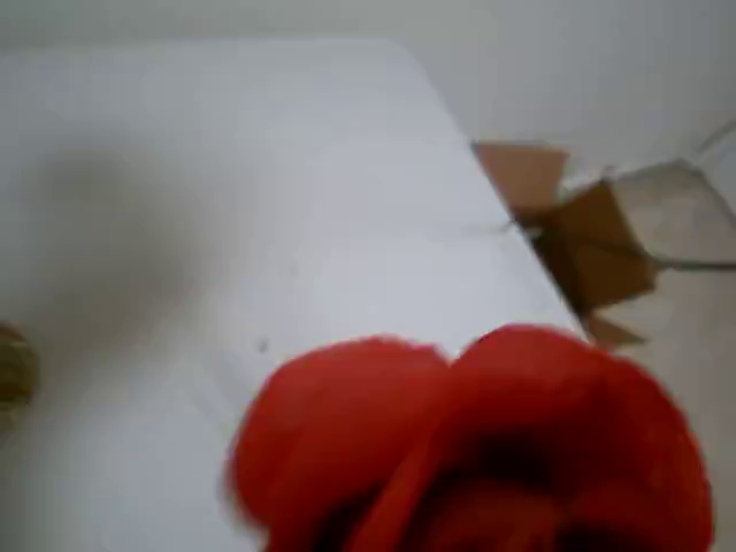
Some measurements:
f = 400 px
From the look of it, the point at [444, 262] is 40.4 cm from the camera.
Of the point at [188, 343] and the point at [41, 526], the one nearer the lens is the point at [41, 526].
From where the picture was taken, the point at [35, 217] is about 32.1 cm away.
The z-distance from the camera to the point at [229, 130] is 41.9 cm.
The depth of the point at [335, 77] is 50.6 cm.
The camera sees the point at [29, 455] at a depth of 24.9 cm.
The actual distance between the point at [35, 217] and the point at [229, 130] is close to 19.8 cm.
